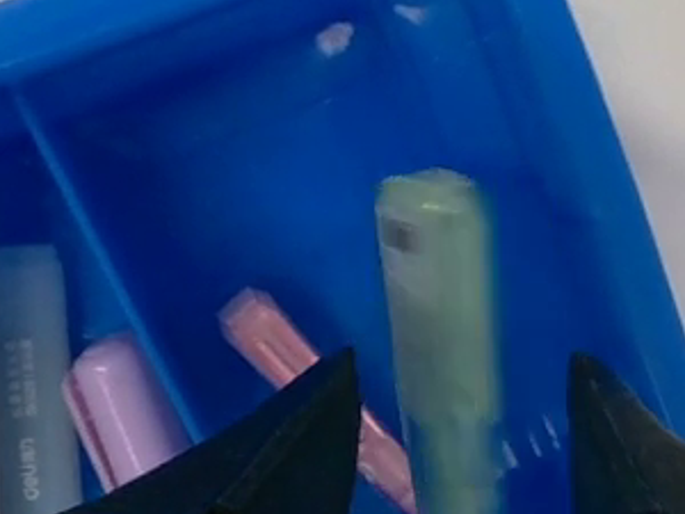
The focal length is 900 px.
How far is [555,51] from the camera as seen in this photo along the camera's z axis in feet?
0.52

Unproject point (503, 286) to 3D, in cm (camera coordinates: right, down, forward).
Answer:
(4.2, 0.8, 23.2)

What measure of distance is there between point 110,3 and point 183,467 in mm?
76

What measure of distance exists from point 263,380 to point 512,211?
7.8cm

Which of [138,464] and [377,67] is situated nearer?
[138,464]

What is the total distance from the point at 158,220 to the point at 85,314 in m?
0.03

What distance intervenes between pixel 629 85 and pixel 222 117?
0.378 ft

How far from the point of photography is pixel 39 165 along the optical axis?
0.22m

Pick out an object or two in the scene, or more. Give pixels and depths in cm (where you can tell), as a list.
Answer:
- tray (533, 60): 15.8 cm
- lilac pen (122, 403): 20.4 cm
- pink pen (277, 339): 21.8 cm
- green pen (441, 336)

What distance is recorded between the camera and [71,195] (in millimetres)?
164

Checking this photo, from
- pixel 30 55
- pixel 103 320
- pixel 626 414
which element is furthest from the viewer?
pixel 103 320

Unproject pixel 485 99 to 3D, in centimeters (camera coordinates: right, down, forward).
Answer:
(3.0, -3.3, 18.7)

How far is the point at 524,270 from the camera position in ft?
0.70

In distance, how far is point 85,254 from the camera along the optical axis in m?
0.22

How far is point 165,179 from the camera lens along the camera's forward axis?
0.22 metres

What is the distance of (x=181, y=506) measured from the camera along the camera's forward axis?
8.9 centimetres

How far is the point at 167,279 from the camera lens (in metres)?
0.23

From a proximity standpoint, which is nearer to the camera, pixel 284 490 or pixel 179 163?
pixel 284 490
